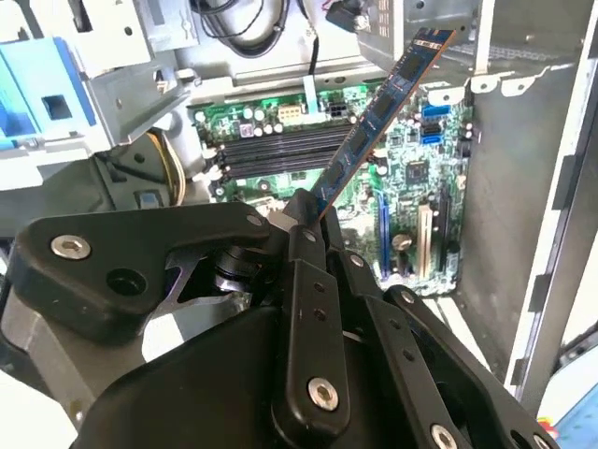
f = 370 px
Which is the closer of the two, the surface at (36, 345) or the surface at (529, 130)?
the surface at (36, 345)
What's the camera depth reading for the surface at (423, 252) (inches)?
15.0 in
Looking at this photo, is the surface at (436, 149) or the surface at (563, 204) farther from where the picture was taken?
the surface at (436, 149)
How far does the camera sit from the surface at (44, 36) (inches)?
6.4 in
Please report the distance between the lens and the surface at (232, 183). I need it in inches.
14.0 in
distance from the surface at (36, 345) to the surface at (44, 36) (inches)?
6.2 in
